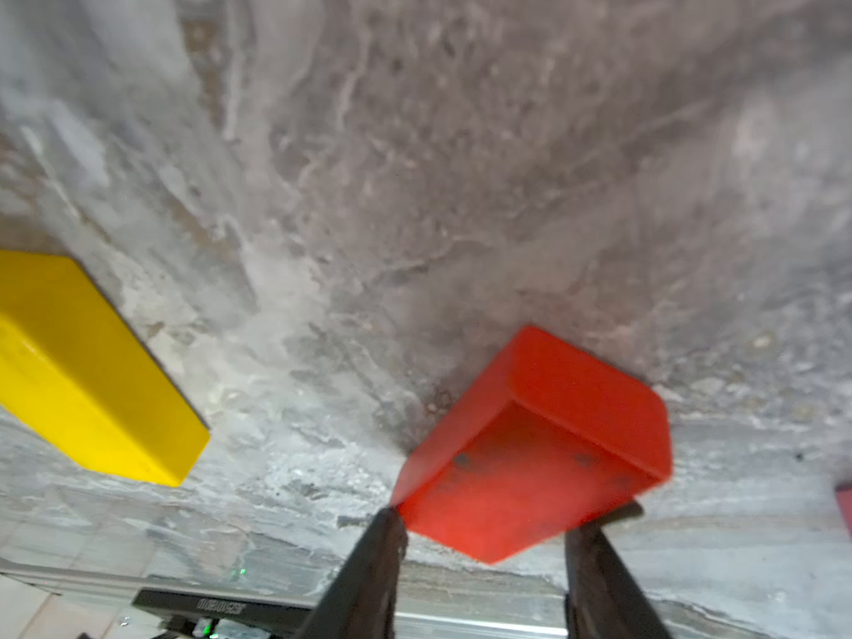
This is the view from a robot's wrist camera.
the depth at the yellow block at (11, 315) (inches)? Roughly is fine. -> roughly 3 inches
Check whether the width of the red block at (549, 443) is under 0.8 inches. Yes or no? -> no
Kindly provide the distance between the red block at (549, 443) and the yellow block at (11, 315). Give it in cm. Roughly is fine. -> roughly 9 centimeters
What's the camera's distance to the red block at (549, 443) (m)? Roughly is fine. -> roughly 0.06 meters
